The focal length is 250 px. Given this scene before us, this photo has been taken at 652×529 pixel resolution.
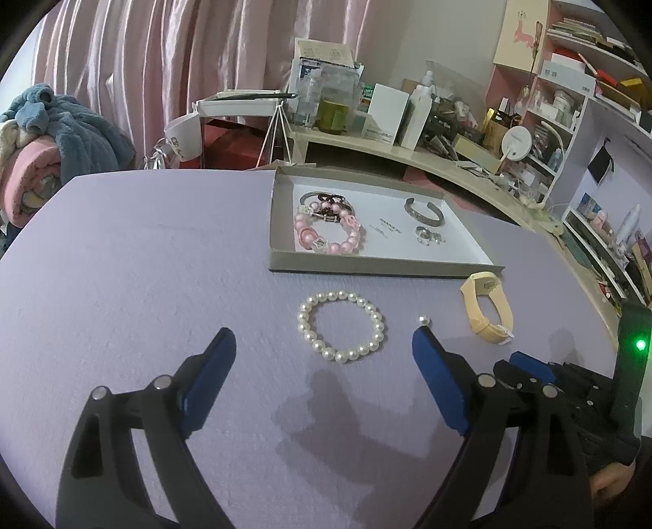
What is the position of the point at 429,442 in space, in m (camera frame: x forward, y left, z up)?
(0.137, -0.076, -0.128)

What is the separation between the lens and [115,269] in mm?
187

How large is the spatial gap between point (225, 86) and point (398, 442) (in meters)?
1.095

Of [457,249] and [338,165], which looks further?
[338,165]

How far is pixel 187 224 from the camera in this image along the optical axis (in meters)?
0.252

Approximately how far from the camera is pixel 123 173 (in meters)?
0.319

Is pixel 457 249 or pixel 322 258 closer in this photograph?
pixel 322 258

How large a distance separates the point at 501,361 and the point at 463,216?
0.843ft

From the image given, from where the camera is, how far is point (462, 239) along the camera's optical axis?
0.348 m

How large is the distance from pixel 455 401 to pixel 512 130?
1.180 m

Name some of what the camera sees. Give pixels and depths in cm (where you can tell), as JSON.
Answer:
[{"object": "silver cuff", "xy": [424, 212], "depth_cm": 37.8}, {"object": "white pearl bracelet", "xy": [342, 332]}, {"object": "curved desk", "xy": [407, 154], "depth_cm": 69.3}, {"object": "shallow box tray", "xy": [367, 267], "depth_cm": 23.7}, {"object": "yellow watch", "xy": [487, 313]}]

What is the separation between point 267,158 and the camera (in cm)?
60.8

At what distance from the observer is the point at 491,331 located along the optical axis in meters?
0.204

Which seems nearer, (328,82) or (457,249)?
(457,249)

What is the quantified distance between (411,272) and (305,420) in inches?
6.98

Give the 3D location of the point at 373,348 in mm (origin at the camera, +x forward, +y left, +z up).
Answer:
(187, -38, -65)

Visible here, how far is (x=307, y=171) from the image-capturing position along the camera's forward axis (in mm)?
352

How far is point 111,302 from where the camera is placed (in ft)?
0.531
